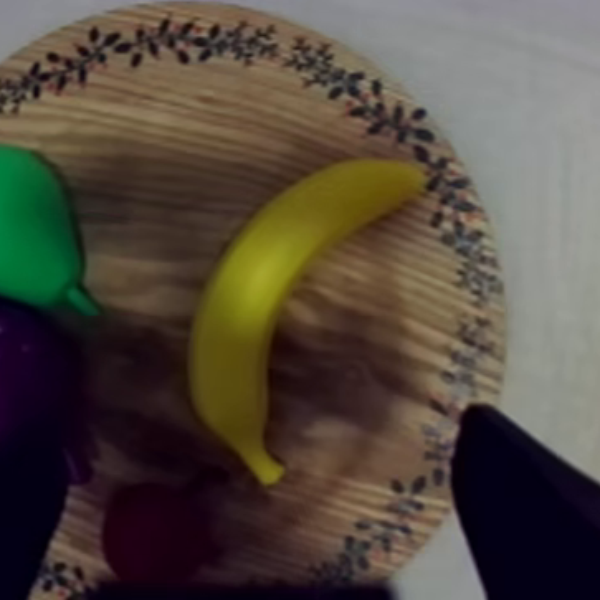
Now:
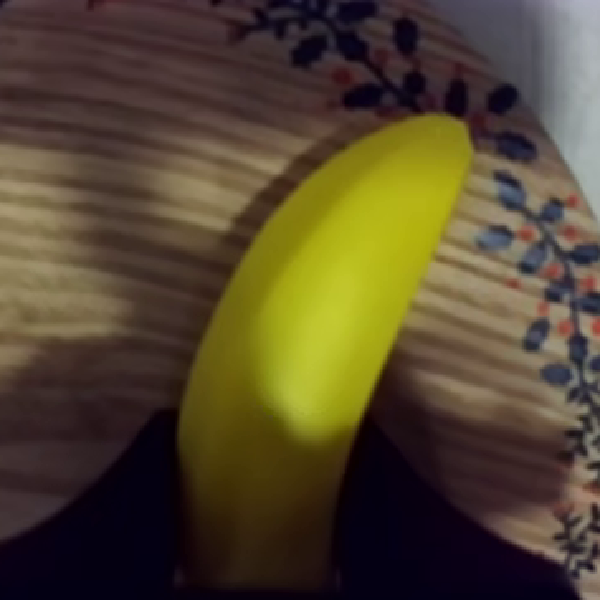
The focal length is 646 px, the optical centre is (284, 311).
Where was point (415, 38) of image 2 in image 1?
[380, 88]
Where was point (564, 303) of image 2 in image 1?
[451, 207]
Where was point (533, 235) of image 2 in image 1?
[434, 175]
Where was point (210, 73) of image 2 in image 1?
[294, 99]
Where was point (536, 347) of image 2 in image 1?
[438, 228]
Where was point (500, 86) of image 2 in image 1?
[418, 110]
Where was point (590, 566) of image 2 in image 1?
[482, 362]
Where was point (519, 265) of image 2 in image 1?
[428, 188]
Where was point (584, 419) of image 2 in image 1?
[467, 268]
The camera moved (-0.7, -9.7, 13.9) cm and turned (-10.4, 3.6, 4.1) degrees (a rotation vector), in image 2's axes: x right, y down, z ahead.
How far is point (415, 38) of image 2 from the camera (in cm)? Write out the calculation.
In image 1: (380, 88)
Lens distortion: too large to triangulate
Estimated depth ≈ 11.2 cm
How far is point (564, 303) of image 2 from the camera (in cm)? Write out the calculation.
In image 1: (451, 207)
Lens distortion: too large to triangulate
Estimated depth ≈ 12.4 cm
